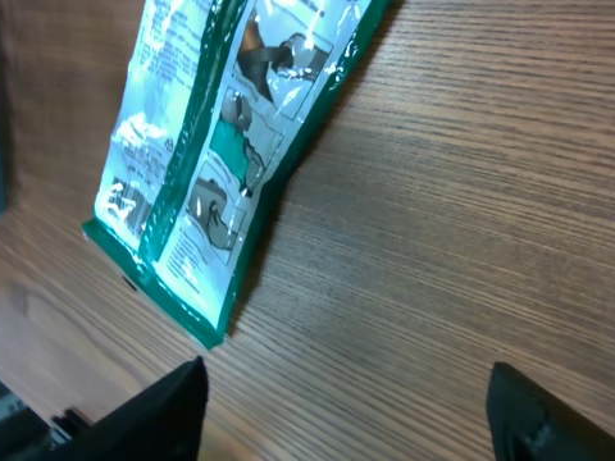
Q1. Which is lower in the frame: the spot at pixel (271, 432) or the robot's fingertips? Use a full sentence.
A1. The spot at pixel (271, 432) is lower in the frame.

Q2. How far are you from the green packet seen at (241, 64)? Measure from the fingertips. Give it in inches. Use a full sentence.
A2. The Euclidean distance from the gripper fingertips to the green packet seen at (241, 64) is 6.7in.

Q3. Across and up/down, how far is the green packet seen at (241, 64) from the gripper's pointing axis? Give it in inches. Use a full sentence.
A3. The sideways and vertical offset from the gripper's axis to the green packet seen at (241, 64) is 2.1in left and 2.4in up.

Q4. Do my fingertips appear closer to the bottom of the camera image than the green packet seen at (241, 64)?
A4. Yes.

